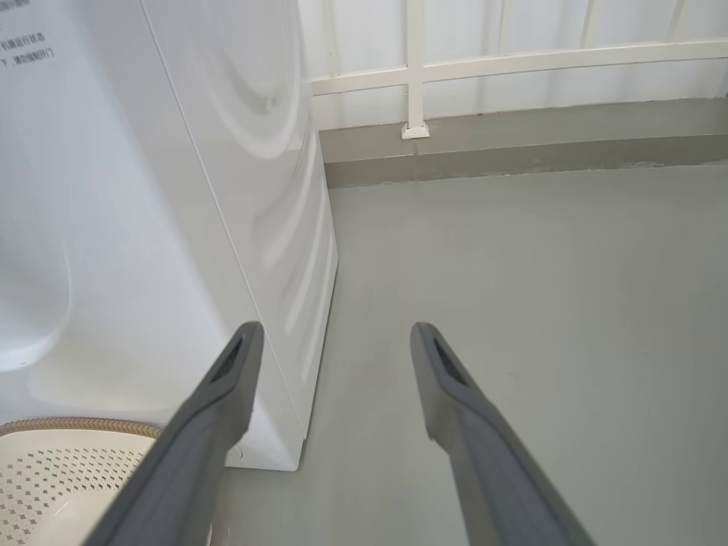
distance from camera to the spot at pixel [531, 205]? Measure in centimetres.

78.1 cm

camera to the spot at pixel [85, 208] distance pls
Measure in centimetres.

18.5 cm

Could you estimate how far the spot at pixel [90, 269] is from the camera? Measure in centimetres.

21.5 cm

